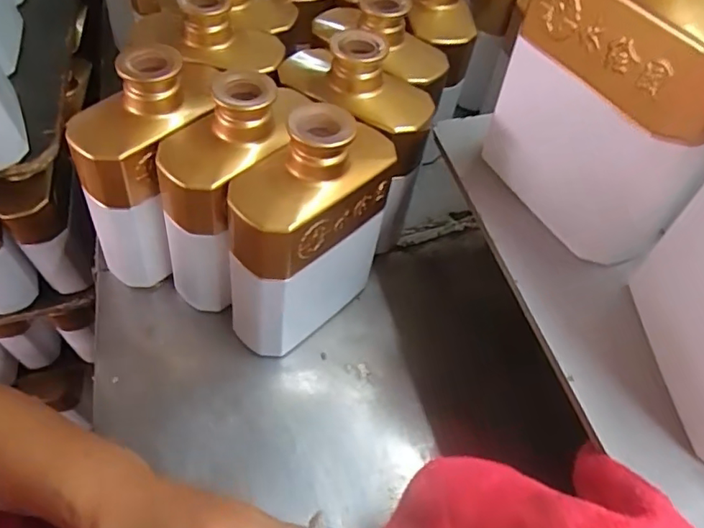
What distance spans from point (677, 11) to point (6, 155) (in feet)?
1.504

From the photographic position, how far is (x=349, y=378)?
386 millimetres

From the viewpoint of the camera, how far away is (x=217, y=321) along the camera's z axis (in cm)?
40.0

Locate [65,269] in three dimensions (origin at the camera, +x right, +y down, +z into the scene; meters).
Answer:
(-0.293, 0.006, 0.539)

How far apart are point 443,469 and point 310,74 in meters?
0.260

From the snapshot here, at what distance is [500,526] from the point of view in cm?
24.2

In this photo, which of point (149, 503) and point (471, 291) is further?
point (471, 291)

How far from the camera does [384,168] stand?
1.078ft

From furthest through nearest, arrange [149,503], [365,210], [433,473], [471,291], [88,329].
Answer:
[88,329] > [471,291] > [365,210] > [433,473] > [149,503]

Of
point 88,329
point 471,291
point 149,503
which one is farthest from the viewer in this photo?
point 88,329

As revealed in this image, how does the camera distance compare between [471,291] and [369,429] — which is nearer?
[369,429]

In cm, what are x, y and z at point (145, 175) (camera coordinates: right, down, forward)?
(-12.7, -5.5, 32.5)

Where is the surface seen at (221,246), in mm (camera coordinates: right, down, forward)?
(-83, -11, 344)

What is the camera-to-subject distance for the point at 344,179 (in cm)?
30.4

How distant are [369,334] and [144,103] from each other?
220mm

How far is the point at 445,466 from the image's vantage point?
28.9cm

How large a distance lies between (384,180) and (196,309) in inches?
6.87

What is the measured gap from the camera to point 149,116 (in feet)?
1.035

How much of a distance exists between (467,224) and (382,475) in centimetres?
22.5

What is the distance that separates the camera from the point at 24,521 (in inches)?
16.58

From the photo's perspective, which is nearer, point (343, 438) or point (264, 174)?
point (264, 174)

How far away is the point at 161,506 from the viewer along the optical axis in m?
0.258

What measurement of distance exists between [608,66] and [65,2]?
2.254ft
